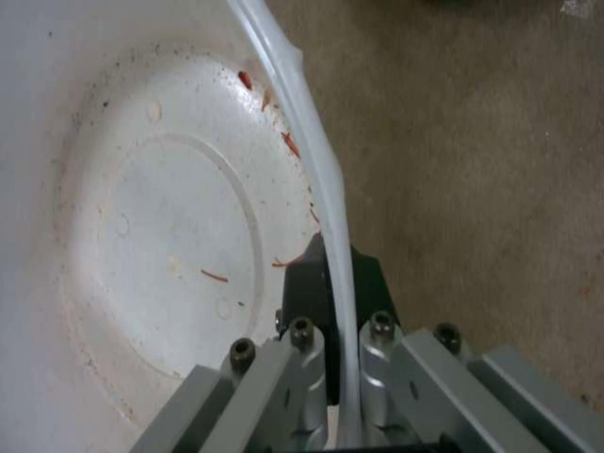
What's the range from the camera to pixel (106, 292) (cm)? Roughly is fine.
Estimated at 20cm.
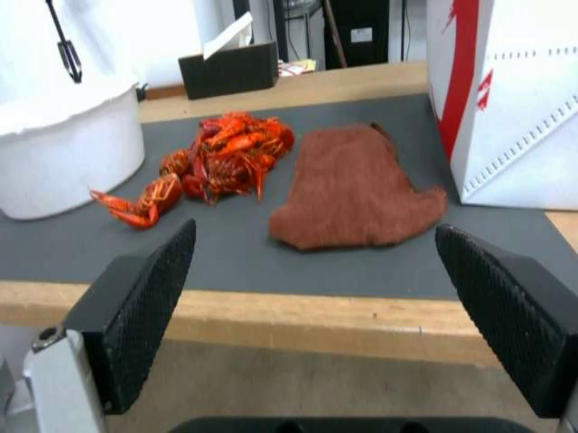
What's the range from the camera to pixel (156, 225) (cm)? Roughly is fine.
Estimated at 33cm.
